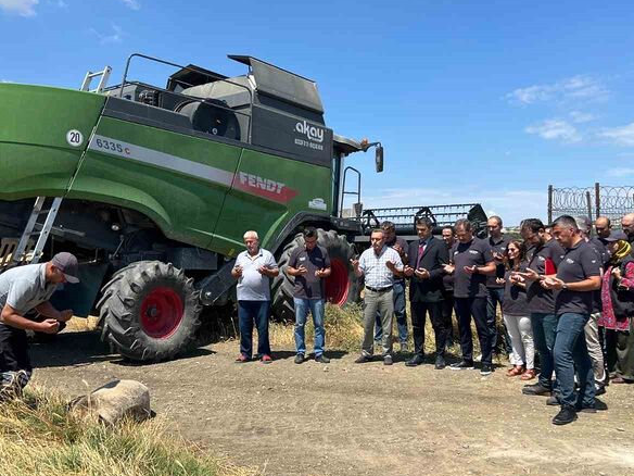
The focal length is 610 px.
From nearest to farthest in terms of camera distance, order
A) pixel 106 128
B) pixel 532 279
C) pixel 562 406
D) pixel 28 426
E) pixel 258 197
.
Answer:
pixel 28 426 → pixel 562 406 → pixel 532 279 → pixel 106 128 → pixel 258 197

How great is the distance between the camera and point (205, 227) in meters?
8.58

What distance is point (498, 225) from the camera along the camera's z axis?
7725 millimetres

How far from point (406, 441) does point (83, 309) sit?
15.9 feet

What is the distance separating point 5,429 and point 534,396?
4.73 meters

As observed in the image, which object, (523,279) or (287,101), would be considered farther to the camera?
(287,101)

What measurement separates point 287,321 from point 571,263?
218 inches

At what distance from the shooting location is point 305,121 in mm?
10041

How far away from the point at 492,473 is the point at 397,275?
13.2 ft

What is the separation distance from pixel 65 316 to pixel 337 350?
182 inches

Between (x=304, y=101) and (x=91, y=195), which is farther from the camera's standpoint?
(x=304, y=101)

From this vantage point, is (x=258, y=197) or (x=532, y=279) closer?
(x=532, y=279)

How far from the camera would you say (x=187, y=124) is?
822 centimetres

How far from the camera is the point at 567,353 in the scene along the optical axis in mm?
5417

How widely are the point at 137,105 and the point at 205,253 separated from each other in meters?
2.27

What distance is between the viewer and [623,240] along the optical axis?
7115mm

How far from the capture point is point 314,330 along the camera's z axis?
873cm

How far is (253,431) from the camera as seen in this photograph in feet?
16.9

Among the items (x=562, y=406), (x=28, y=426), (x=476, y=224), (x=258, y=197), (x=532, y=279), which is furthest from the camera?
(x=476, y=224)

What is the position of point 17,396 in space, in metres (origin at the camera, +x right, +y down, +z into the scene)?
(-2.21, 1.17, 4.69)

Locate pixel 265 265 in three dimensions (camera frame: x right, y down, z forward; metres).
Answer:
(-0.67, 0.36, 8.11)

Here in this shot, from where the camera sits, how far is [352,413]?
561 centimetres

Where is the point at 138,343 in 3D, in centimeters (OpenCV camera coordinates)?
(-216, 128, 759)
